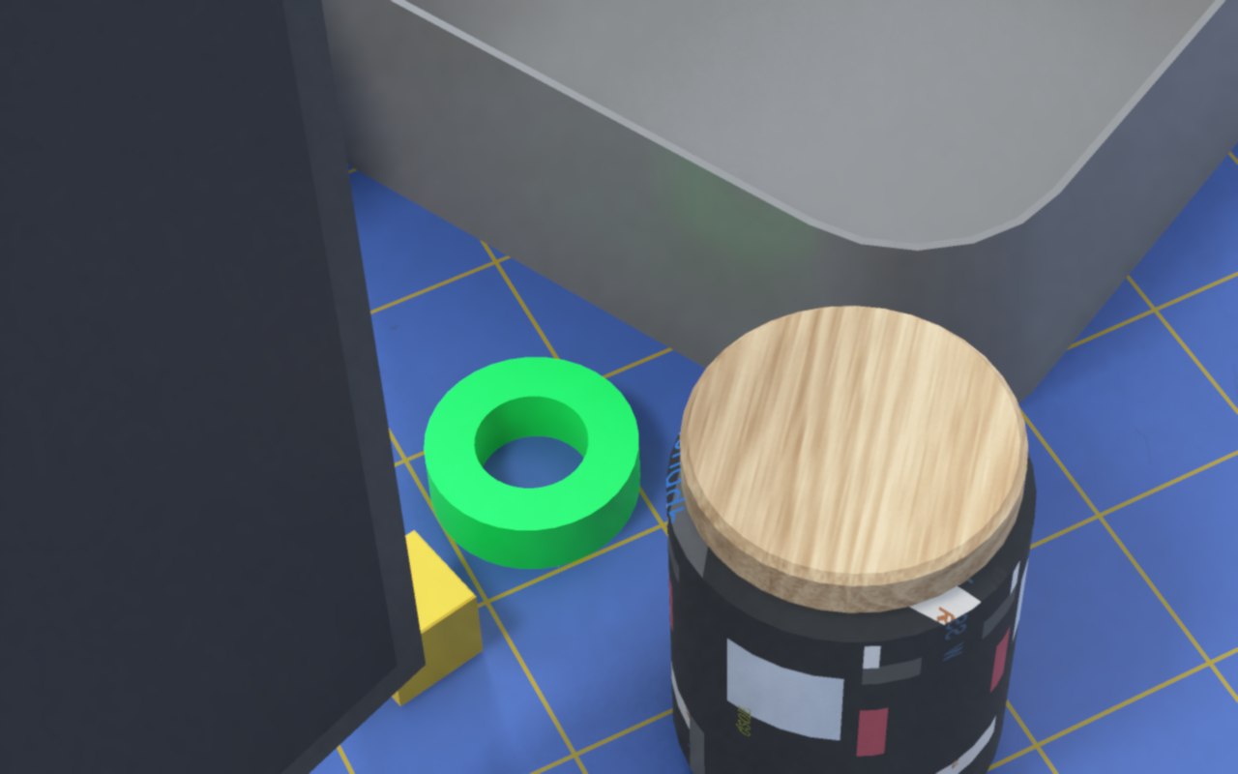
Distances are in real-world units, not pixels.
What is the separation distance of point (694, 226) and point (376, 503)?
188mm

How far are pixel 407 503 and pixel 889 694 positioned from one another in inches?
7.38

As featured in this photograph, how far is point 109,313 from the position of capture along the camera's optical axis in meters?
0.506

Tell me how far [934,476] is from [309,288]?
168 millimetres

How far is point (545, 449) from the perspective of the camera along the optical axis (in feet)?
2.658

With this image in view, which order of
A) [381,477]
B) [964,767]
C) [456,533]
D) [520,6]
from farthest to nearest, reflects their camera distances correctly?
[520,6] > [456,533] > [964,767] > [381,477]

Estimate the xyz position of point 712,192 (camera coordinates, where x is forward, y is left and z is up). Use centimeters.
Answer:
(76.2, -2.5, 5.2)

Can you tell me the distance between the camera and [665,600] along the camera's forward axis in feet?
2.552

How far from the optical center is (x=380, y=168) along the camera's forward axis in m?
0.868

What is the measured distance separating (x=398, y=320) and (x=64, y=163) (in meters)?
0.369

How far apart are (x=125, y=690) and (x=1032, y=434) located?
0.321m

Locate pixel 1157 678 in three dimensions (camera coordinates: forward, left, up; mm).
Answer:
(758, -144, -78)

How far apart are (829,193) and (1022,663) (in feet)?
0.565

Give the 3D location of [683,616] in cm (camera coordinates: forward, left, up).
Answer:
(68.6, -1.6, -5.6)

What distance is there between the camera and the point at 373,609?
64.6 cm

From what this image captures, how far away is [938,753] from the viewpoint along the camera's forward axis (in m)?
0.696

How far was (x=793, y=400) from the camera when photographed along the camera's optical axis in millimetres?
662

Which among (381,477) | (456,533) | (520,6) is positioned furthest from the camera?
(520,6)

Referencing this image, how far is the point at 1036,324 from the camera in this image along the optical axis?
790 mm

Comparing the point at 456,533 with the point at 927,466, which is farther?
the point at 456,533

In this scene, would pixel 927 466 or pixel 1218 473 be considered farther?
pixel 1218 473

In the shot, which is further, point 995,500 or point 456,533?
point 456,533

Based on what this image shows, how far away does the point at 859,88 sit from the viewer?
0.888 m
